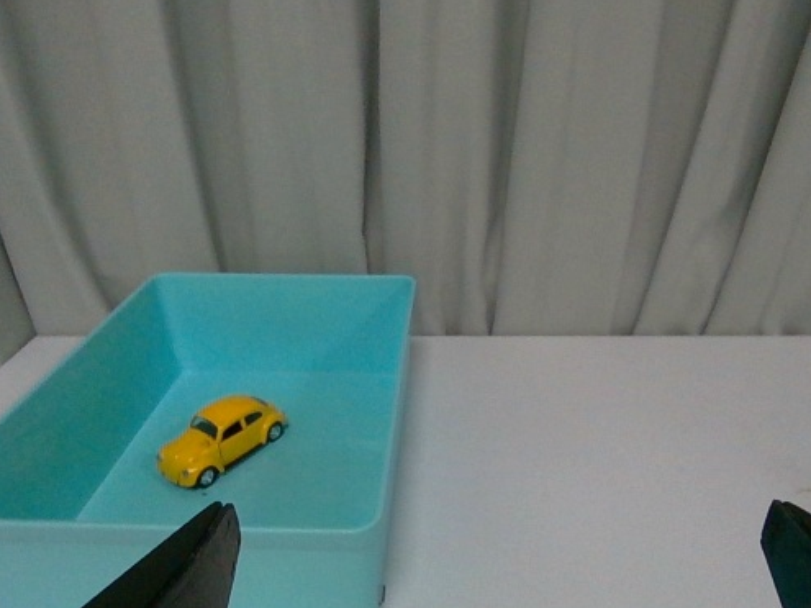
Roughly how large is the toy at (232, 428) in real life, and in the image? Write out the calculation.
Real span: about 9.0 cm
Opposite edges: (164, 475), (270, 403)
Span in the image = sqrt((270 - 164)^2 + (475 - 403)^2) = 128 px
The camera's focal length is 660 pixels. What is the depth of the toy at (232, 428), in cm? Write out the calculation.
Depth = focal length * real span / span in the image = 660 * 9.0 / 128 = 46.4 cm
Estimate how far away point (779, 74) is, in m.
0.553
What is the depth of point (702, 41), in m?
0.531
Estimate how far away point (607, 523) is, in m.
0.452
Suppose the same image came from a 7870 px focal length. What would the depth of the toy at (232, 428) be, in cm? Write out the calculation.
Depth = focal length * real span / span in the image = 7870 * 9.0 / 128 = 553.4 cm
